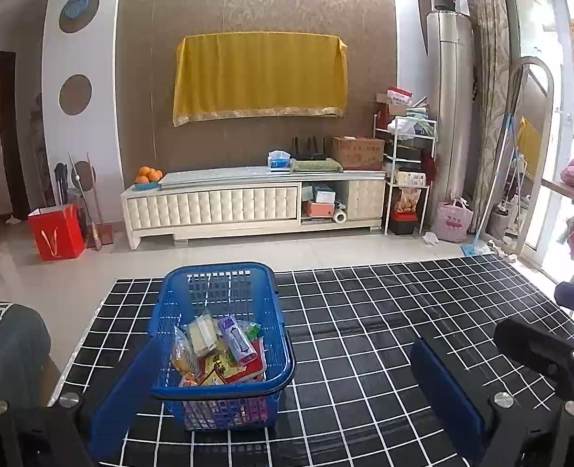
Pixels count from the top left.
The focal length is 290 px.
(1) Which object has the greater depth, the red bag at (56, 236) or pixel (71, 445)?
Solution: red bag at (56, 236)
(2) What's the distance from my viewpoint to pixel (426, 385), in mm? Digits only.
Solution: 93
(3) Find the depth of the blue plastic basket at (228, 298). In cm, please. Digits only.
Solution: 50
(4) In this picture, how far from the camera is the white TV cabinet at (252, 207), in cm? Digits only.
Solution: 182
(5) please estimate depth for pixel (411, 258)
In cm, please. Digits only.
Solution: 170
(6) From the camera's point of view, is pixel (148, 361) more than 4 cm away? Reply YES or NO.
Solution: YES.
